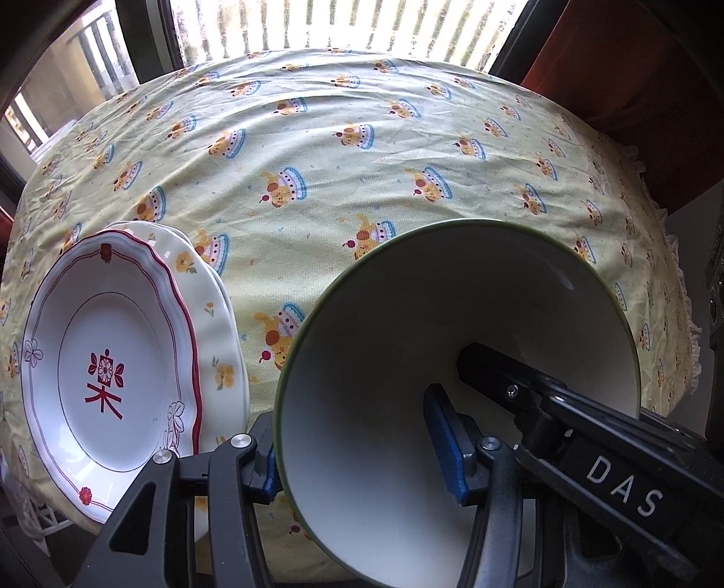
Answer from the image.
Operator: Distance between the spot at pixel (268, 187) and the yellow-flowered plate located at (217, 324) please
Answer in centimetres. Just the number.
Robot: 12.2
Operator: Give me the range from the camera to the yellow-flowered plate located at (217, 324). Answer in centimetres. Just the number.
Robot: 11.8
Operator: quick q: the spot at pixel (269, 471) under 5.1 centimeters from the cam? (Y/N)
Robot: N.
Operator: Determine whether the spot at pixel (492, 173) or the spot at pixel (598, 391) is closer to the camera.
Robot: spot at pixel (598, 391)
Operator: what is distance of the spot at pixel (268, 187) to the camera
Answer in centimetres. Just the number.
Robot: 18.6
Operator: How far apart, point to point, are the spot at pixel (316, 390) and the spot at pixel (269, 471), in centimetres? Just the number.
Robot: 2.9
Operator: Find the real distance, not the image one, between the spot at pixel (492, 173) and the spot at pixel (455, 191). Answer in centimetres. Just the number.
Robot: 6.1
